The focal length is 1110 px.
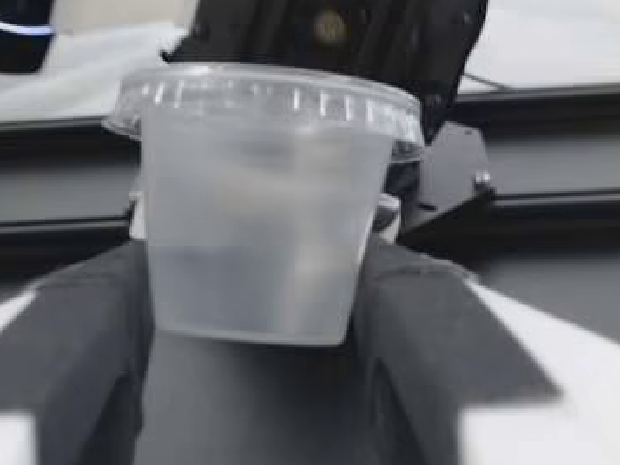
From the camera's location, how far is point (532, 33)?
2.855 ft

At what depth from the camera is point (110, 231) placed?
1.960 feet

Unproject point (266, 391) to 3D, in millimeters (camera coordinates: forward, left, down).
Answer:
(465, 18, 67)

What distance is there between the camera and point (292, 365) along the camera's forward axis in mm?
481

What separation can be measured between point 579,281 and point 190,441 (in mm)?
202

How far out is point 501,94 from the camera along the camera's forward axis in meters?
0.73

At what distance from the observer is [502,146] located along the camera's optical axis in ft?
2.23

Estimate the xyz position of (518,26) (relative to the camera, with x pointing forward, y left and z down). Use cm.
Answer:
(87.6, -16.4, -16.2)

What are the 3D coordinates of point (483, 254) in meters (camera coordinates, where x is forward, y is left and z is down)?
(0.557, -0.087, 0.011)

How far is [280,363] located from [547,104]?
320mm

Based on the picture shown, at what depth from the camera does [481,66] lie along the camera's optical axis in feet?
2.85

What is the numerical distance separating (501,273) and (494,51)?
377 millimetres

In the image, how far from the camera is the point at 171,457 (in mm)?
429

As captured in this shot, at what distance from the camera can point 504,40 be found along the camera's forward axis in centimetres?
87.7

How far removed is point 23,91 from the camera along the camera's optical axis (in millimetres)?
891

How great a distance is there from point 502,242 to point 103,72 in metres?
0.46
